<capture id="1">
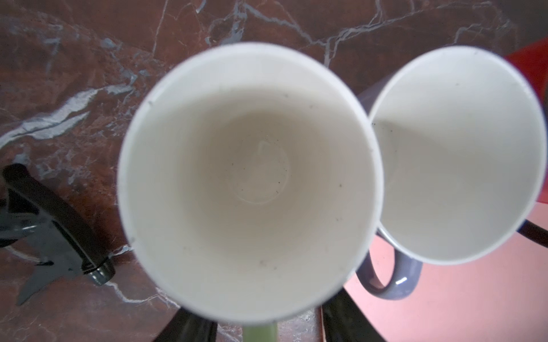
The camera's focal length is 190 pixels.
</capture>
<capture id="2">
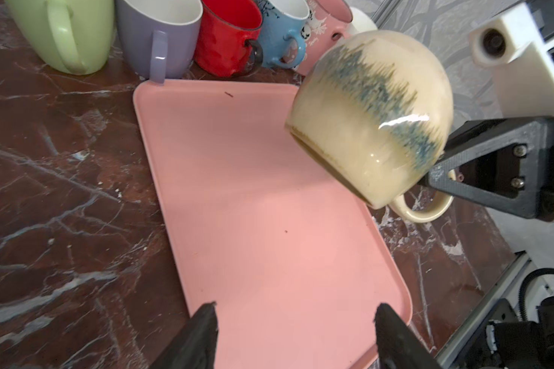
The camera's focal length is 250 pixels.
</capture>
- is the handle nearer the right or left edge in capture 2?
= left
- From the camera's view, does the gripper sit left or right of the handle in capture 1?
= left
